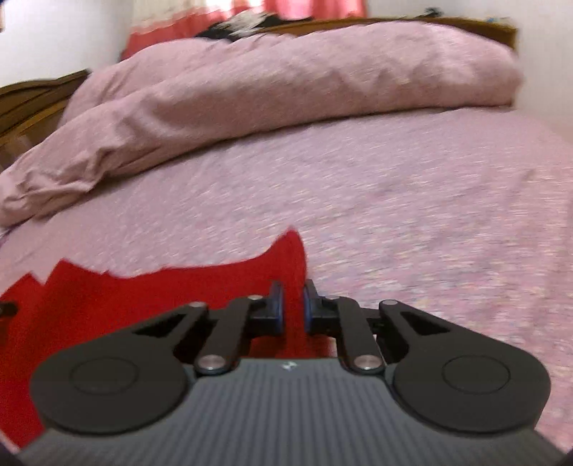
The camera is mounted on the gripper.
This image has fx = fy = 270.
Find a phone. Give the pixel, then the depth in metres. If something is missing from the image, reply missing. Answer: missing
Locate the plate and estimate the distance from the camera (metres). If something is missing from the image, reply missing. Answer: missing
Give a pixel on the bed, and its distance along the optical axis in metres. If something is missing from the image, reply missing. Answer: (x=430, y=215), 0.239 m
